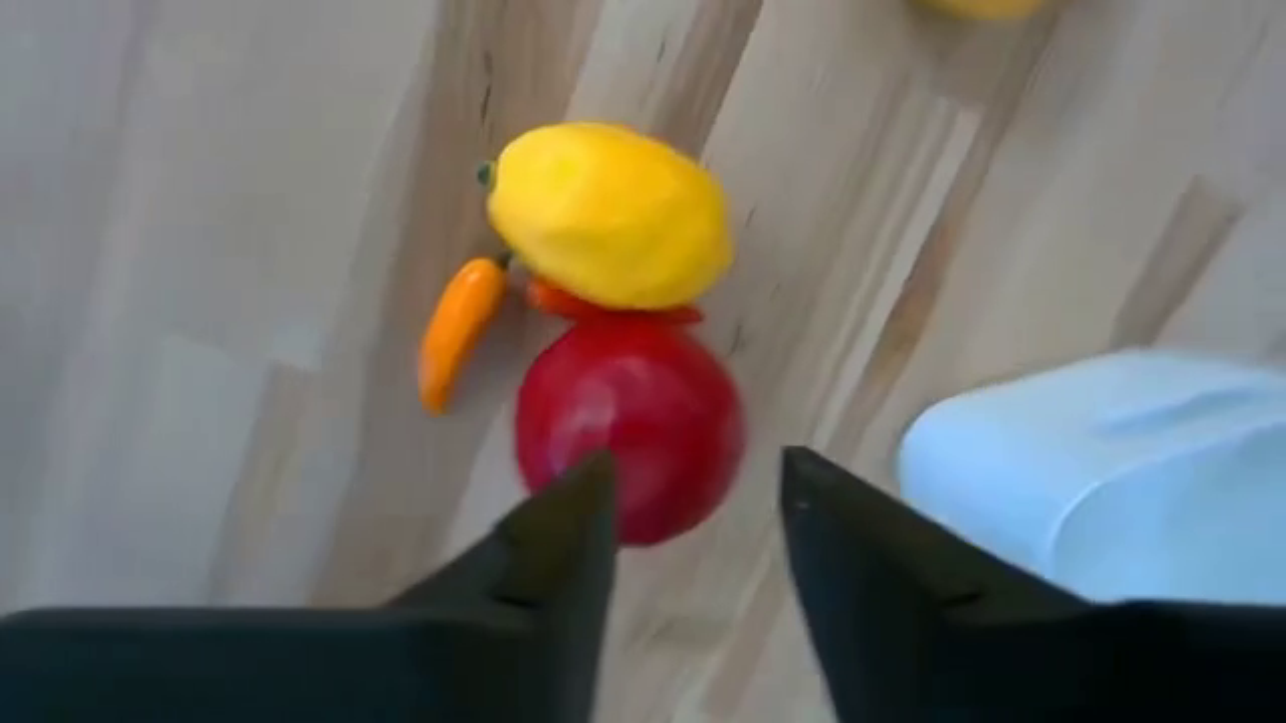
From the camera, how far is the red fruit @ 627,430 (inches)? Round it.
7 in.

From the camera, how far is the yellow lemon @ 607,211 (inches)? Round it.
6 in.

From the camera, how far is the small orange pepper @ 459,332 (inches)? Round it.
8 in.

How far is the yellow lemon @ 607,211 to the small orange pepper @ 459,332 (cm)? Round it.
6 cm or so.

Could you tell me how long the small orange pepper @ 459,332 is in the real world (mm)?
About 50 mm, I think.

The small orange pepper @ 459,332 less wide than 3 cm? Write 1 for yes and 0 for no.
1

